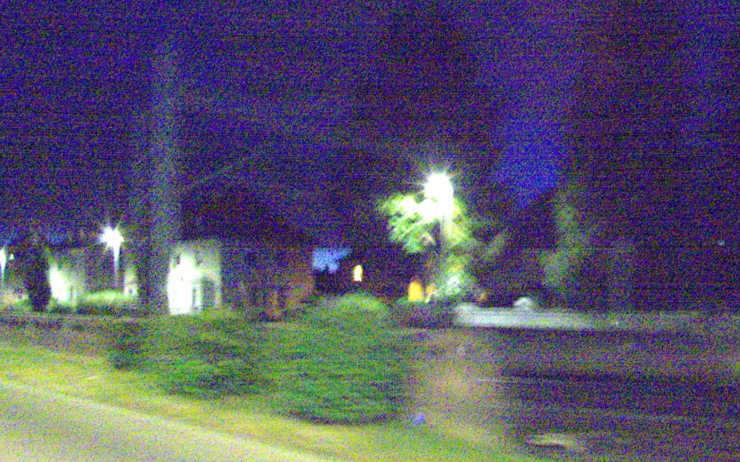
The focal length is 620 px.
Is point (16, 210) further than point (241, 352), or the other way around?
point (16, 210)

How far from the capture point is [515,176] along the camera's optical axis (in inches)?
1096

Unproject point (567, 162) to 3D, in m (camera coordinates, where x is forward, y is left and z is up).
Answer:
(21.72, -6.97, 2.33)

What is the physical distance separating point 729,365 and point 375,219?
1740 centimetres

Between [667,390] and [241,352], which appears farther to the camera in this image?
[667,390]

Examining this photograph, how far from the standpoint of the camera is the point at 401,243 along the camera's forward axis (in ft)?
89.1

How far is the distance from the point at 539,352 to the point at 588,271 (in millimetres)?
7022

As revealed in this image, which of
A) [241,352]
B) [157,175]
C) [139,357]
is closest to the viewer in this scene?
[241,352]

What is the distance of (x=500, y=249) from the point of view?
2753cm

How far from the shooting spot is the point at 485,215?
28.2 m

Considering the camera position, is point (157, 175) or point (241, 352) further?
point (157, 175)

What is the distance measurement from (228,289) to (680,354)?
3628 cm

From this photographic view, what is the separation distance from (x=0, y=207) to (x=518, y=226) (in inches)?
1218

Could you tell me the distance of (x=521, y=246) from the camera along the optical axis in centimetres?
4195

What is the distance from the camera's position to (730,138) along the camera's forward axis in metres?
19.7

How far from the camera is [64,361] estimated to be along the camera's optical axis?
13592 mm

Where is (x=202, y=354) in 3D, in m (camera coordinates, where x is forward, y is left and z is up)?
(8.34, 2.19, -1.59)

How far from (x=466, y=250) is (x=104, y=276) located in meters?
47.0

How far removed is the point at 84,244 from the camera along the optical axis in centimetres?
6461

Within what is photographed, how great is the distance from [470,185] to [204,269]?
2504cm

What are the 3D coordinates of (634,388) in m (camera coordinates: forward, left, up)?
(13.12, -5.84, -3.37)

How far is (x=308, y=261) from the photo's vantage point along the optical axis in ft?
163

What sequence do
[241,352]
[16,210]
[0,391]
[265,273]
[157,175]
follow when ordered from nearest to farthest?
1. [241,352]
2. [0,391]
3. [157,175]
4. [16,210]
5. [265,273]
